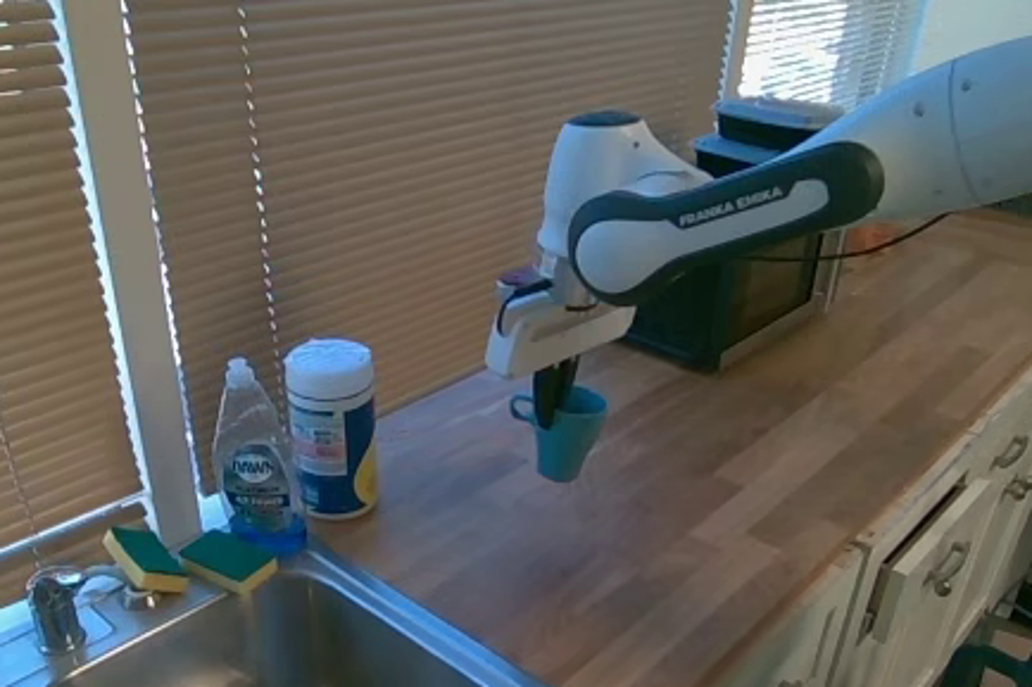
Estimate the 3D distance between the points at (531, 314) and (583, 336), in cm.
10.1
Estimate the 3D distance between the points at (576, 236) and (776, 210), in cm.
16.1
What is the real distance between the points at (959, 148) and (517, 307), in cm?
38.9
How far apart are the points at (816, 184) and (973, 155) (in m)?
0.100
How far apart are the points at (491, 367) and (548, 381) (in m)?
0.090
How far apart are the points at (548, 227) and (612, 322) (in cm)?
15.6
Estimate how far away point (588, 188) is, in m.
0.870
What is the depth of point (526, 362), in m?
0.959
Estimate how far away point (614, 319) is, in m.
1.026
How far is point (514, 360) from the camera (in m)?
0.944
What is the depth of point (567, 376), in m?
1.035
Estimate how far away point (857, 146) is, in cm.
67.9
